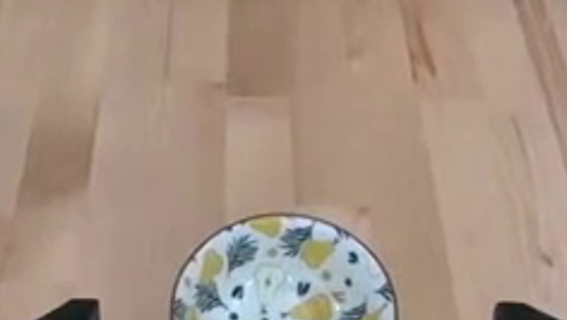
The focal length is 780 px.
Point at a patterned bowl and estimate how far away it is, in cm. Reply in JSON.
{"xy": [284, 292], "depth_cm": 46.8}
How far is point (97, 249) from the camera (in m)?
0.51
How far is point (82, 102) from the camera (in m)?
0.58
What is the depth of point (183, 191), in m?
0.53
